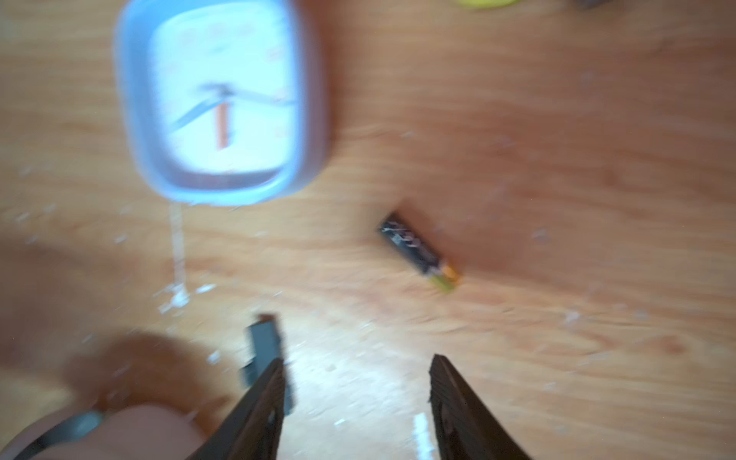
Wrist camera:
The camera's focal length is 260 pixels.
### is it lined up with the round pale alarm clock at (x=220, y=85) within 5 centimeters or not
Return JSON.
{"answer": false}

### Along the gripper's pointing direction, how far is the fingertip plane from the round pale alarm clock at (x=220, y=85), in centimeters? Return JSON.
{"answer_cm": 7.4}

